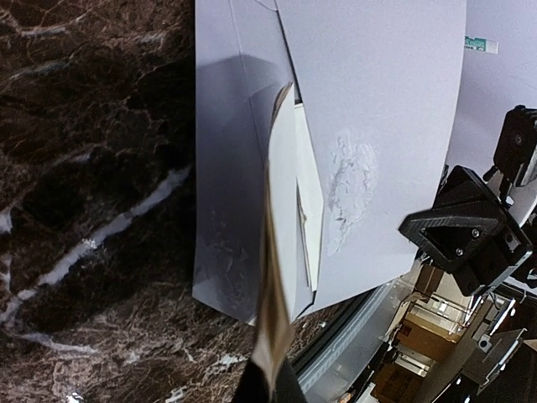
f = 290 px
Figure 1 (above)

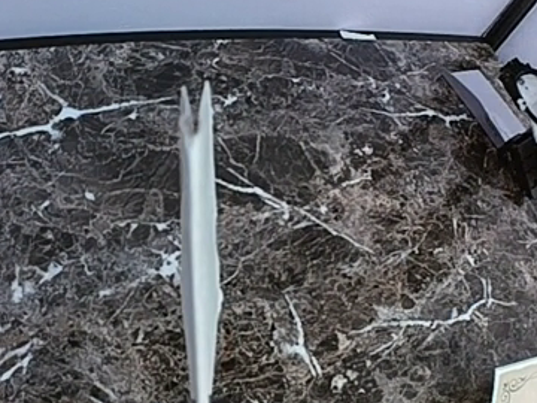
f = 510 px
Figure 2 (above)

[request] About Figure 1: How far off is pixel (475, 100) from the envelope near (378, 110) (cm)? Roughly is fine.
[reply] That's roughly 64 cm.
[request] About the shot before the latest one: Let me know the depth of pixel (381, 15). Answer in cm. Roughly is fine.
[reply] Looks like 10 cm.
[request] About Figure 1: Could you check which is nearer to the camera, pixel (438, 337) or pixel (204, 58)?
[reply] Pixel (204, 58) is in front.
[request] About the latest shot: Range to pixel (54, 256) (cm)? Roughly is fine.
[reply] Approximately 35 cm.
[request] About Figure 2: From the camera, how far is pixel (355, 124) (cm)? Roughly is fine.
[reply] About 56 cm from the camera.
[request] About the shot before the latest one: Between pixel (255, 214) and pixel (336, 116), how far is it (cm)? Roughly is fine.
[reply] About 6 cm, straight-line.
